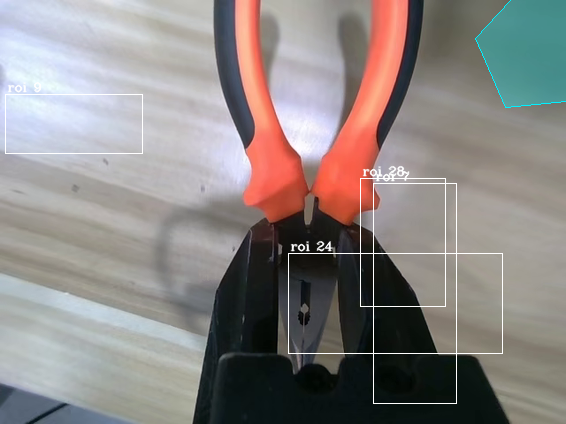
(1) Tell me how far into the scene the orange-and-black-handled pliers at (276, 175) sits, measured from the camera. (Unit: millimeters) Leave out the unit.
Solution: 110
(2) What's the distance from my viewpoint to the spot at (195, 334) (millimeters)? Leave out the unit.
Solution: 176
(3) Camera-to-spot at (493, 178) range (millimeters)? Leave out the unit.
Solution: 172
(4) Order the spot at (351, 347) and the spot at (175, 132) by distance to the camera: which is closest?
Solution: spot at (351, 347)
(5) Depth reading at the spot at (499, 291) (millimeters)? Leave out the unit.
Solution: 175
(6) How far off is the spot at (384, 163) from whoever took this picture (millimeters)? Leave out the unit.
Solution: 172
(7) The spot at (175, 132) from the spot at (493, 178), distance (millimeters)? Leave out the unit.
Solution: 158
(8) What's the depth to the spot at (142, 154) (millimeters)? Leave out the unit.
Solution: 170
